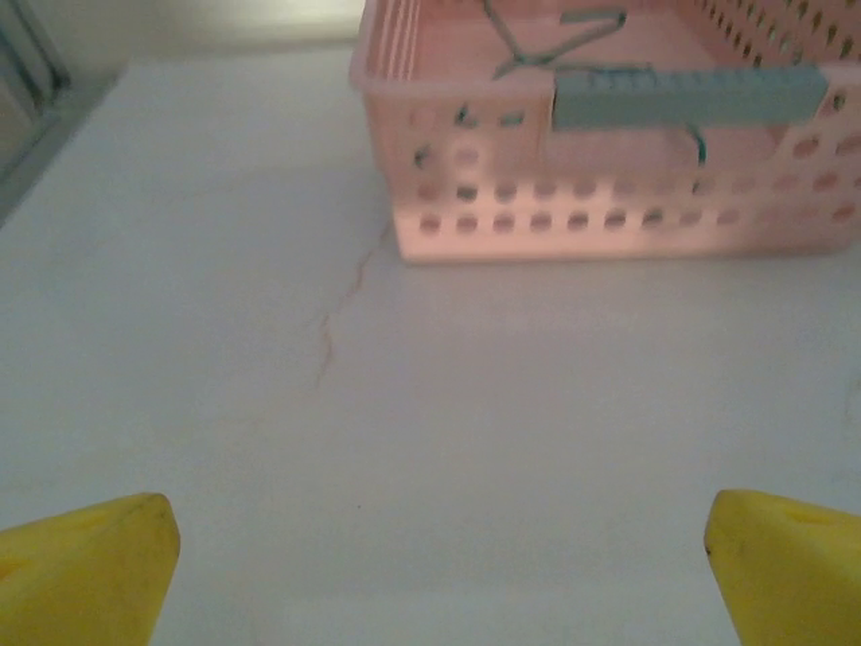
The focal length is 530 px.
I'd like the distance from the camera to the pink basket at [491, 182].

192 millimeters

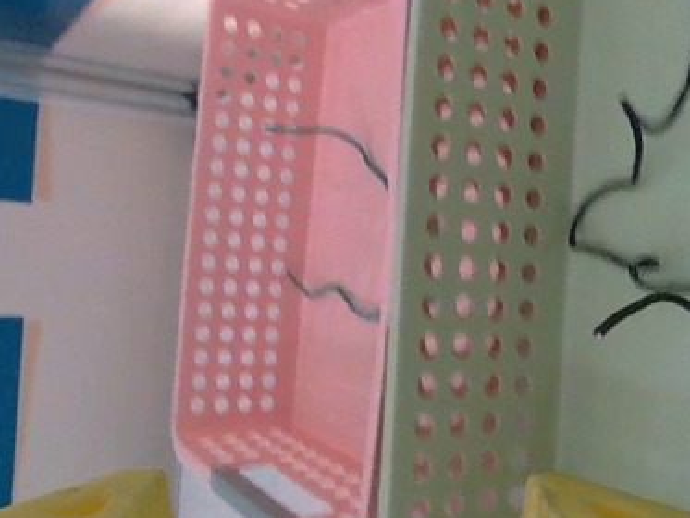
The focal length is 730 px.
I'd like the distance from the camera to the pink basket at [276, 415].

473 millimeters

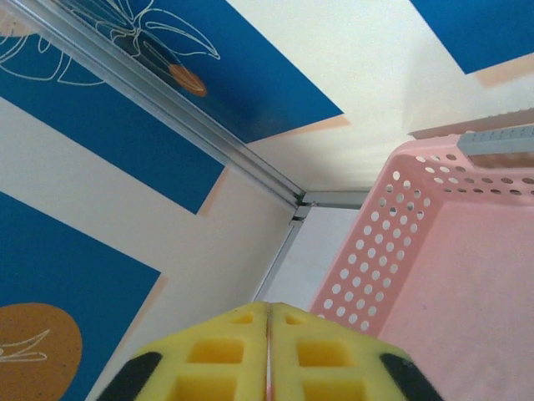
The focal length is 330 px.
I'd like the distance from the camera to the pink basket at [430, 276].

294 millimeters

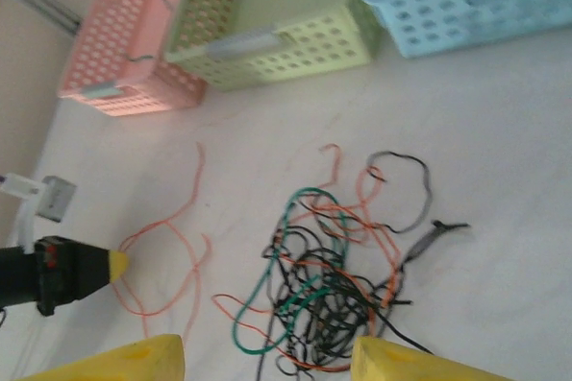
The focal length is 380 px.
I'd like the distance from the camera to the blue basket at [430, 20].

275 millimeters

